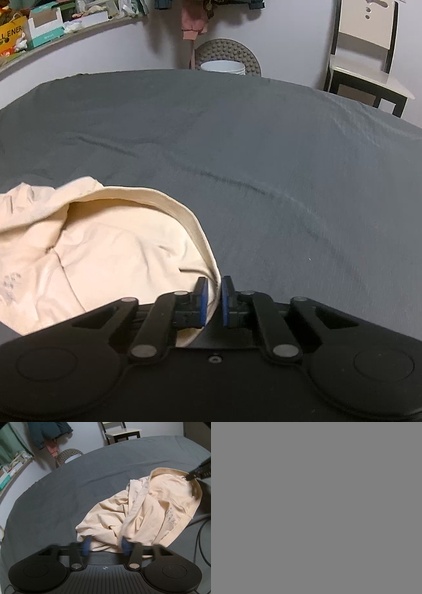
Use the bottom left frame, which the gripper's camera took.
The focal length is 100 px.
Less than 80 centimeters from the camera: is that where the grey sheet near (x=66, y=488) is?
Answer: Yes
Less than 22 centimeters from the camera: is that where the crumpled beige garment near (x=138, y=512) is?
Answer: Yes
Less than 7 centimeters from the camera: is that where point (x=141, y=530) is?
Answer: No
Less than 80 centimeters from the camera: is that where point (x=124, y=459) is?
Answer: Yes
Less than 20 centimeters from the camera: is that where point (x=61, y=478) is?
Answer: No
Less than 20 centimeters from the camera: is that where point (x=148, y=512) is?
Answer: Yes
